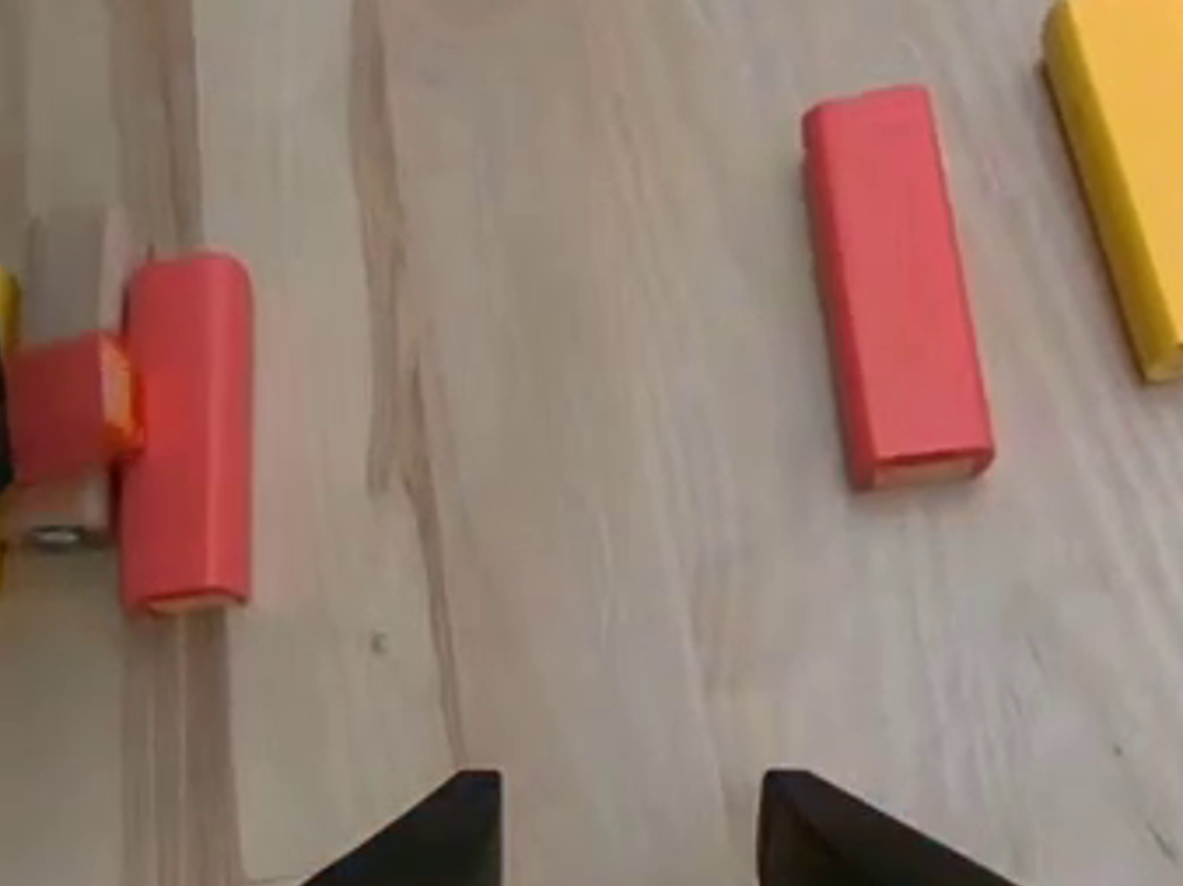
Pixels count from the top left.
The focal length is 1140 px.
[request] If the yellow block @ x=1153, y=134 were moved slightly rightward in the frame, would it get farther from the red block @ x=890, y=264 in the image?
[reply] yes
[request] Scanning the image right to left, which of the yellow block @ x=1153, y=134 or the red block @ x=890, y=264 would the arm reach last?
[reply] the red block
